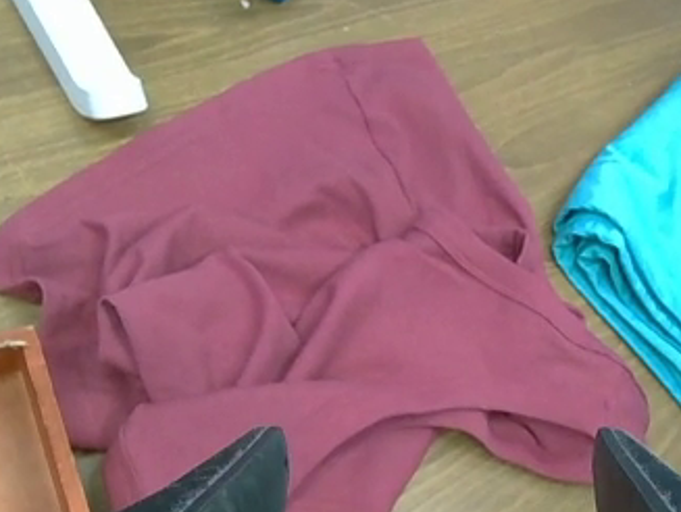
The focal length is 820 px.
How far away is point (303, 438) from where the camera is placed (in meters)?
0.384

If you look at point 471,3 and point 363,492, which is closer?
point 363,492

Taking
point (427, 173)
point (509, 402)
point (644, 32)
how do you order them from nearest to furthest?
point (509, 402), point (427, 173), point (644, 32)

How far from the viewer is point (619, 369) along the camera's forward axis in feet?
1.558

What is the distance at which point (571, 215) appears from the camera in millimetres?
531

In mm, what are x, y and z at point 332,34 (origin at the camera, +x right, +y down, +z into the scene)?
(-3, -141, 547)

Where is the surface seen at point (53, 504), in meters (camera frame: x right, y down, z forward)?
(-0.127, 0.112, 0.377)

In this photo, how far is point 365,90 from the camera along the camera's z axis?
20.79 inches

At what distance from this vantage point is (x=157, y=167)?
0.464 meters

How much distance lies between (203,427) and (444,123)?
0.839 feet

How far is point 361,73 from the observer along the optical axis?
0.534 m

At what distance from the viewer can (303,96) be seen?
1.685 ft

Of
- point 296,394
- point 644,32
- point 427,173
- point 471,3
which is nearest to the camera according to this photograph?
point 296,394

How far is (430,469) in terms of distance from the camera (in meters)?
0.448

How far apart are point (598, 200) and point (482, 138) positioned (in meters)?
0.087

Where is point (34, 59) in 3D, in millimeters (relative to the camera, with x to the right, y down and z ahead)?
(-157, -101, 468)

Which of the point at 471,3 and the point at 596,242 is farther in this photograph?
the point at 471,3

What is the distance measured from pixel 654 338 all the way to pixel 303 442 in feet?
0.878

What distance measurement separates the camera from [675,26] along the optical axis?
0.688m

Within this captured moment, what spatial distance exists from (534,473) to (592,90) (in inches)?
12.06

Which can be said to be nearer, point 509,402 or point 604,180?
point 509,402

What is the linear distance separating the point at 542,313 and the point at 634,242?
0.099 meters

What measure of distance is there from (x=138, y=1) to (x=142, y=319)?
21.6 centimetres
